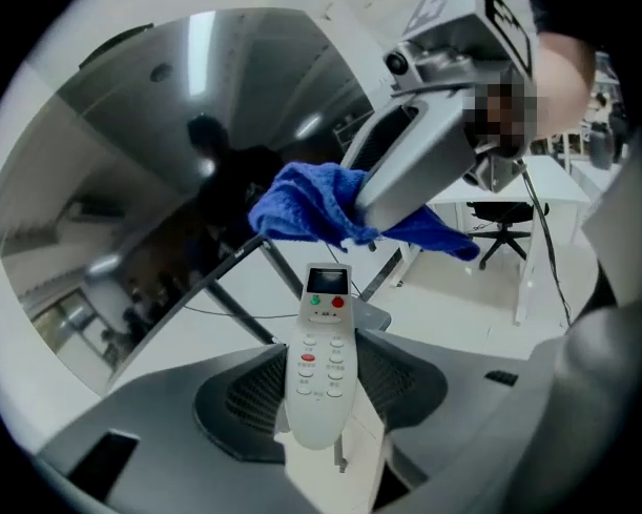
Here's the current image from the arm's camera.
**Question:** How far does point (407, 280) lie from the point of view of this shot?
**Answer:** It's roughly 122.7 cm from the lens.

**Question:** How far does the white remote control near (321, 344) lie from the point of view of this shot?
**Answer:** It's roughly 8.9 cm from the lens.

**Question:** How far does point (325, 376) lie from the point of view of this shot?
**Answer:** It's roughly 7.6 cm from the lens.

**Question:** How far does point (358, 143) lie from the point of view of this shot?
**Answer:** It's roughly 10.3 cm from the lens.

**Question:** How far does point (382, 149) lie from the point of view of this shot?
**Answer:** It's roughly 10.6 cm from the lens.

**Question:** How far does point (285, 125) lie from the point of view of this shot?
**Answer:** It's roughly 29.3 cm from the lens.

